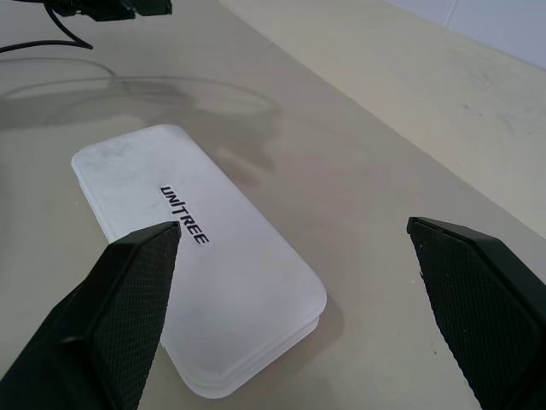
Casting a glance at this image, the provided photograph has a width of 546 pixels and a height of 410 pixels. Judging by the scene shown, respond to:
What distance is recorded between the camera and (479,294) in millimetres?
70

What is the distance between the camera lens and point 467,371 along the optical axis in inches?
2.91

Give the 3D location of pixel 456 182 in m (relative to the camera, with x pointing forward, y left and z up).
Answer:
(0.306, -0.173, 0.021)

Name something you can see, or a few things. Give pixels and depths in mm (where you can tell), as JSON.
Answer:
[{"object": "dark cable", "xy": [43, 43]}, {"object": "case", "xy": [197, 248], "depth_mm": 186}]

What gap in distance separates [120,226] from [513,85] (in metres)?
0.53

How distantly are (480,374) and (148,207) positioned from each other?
0.18 metres

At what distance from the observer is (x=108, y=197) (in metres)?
0.21

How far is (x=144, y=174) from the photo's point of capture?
0.22m

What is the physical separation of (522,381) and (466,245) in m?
0.03

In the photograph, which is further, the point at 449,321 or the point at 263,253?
the point at 263,253

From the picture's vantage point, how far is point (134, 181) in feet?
0.72

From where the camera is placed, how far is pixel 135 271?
71 millimetres

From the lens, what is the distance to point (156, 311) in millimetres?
81

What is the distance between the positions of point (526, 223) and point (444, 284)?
9.97 inches

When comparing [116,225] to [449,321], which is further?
[116,225]

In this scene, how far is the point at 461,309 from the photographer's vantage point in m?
0.08

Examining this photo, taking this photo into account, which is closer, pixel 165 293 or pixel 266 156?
pixel 165 293

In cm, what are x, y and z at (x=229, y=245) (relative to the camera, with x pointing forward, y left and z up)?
(18.8, 2.2, -2.3)
